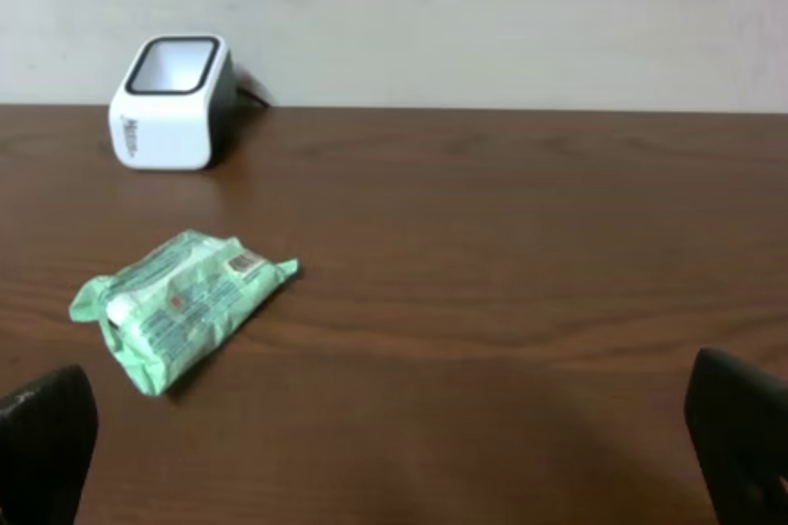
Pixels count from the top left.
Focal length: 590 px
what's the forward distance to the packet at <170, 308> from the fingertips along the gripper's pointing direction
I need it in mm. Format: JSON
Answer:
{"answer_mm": 182}
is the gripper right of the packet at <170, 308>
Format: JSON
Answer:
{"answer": true}
